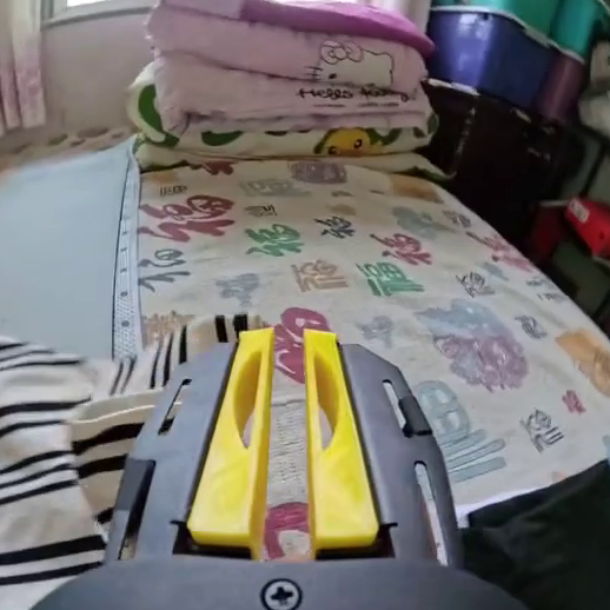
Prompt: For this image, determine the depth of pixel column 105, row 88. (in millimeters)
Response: 1434 mm

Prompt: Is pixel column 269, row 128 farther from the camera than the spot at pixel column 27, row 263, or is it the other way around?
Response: pixel column 269, row 128

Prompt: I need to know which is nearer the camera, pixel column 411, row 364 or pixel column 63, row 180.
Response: pixel column 411, row 364

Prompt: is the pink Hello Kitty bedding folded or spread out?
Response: It's folded and stacked in a pile.

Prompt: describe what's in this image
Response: A gripper with yellow fingers is held over a bed covered with a sheet printed with colorful Chinese characters, with striped and black fabric in front, folded bedding stacked at the far end and storage bins off to the right.

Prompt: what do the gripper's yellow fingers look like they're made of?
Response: They look like they're made of plastic.

